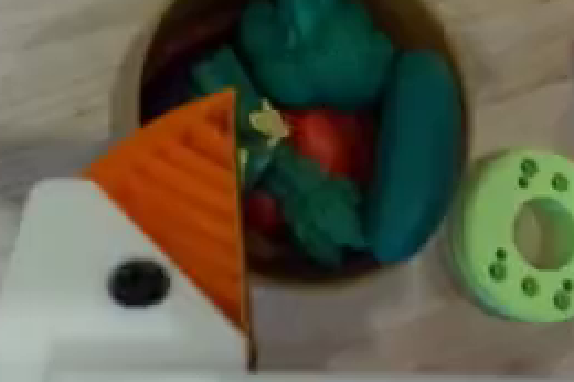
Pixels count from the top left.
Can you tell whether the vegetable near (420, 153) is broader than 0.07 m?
No
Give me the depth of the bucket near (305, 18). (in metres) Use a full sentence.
Looking through the camera, the bucket near (305, 18) is about 0.319 m away.
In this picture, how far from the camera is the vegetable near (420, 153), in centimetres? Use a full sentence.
The depth of the vegetable near (420, 153) is 30.8 cm.
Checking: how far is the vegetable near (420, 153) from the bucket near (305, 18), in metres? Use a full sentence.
The vector from the vegetable near (420, 153) to the bucket near (305, 18) has a length of 0.069 m.
